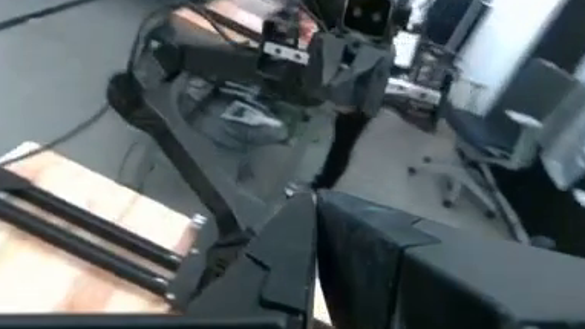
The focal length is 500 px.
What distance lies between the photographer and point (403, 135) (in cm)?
435.9

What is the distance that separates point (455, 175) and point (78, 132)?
2.637 m

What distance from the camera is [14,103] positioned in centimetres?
243.2

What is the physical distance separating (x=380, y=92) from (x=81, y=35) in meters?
3.473

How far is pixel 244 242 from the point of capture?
0.665 metres

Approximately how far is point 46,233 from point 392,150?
11.343 ft

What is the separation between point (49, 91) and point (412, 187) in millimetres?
2432

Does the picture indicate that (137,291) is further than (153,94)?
Yes

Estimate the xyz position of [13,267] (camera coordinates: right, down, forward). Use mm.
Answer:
(-365, 133, 636)

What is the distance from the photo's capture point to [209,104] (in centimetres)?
278.4

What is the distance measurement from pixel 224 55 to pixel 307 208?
21.06 inches

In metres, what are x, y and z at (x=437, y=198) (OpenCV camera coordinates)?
(1.004, 0.228, 3.551)

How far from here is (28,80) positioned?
2.664 meters

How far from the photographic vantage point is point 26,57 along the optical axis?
9.375 feet

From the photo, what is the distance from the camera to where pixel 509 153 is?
3.558 meters

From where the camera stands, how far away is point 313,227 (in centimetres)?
8.5

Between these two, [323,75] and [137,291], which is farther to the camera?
[137,291]

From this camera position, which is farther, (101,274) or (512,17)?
(512,17)

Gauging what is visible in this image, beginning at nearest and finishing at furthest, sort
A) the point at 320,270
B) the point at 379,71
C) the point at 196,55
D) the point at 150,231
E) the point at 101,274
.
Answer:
the point at 320,270 → the point at 379,71 → the point at 196,55 → the point at 101,274 → the point at 150,231

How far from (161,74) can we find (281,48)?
0.175 meters

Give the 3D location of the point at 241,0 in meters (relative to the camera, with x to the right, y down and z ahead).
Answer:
(-0.253, -0.801, 2.363)

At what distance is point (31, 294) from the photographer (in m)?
0.618

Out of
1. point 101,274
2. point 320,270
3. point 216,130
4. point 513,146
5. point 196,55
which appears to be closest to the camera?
point 320,270
